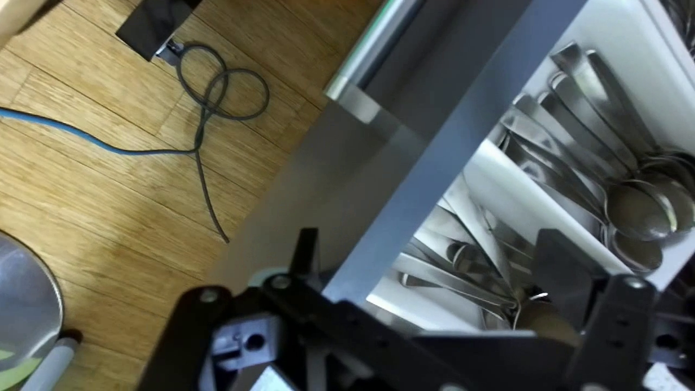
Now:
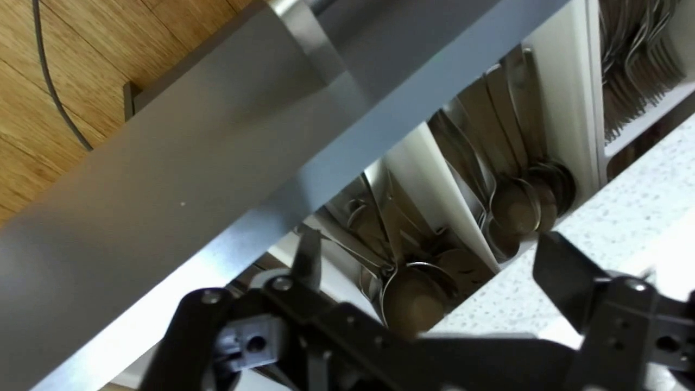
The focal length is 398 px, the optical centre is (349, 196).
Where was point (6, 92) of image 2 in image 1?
[186, 237]
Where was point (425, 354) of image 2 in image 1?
on the gripper
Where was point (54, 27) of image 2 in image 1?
[211, 180]
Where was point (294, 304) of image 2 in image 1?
on the gripper
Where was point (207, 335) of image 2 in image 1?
on the gripper
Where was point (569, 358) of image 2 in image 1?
on the gripper
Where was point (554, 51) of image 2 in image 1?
[663, 106]
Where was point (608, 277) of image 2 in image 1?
on the gripper
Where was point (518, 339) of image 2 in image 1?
on the gripper
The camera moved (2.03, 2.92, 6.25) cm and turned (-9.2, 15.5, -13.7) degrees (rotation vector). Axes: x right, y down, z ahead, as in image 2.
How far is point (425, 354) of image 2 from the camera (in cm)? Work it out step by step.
Match in image 1: it moves with the camera, so can't triangulate
Depth by eye ≈ 7.7 cm
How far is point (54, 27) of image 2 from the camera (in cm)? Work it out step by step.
Match in image 1: (211, 180)
Lens distortion: small
Without the rotation = (211, 180) rotated by (9.2, -15.5, 13.7) degrees = (87, 55)
Disparity in x = 87 - 54 = 33 px
Pixels from centre = 87 - 349 = -262 px
Depth = (focal length × move right - pixels from centre × move ahead) / disparity = (398 × 2.03 - (-262) × 6.25) / 33 = (807.94 - (-1637.5)) / 33 = 2445.44 / 33 = 74.1 cm
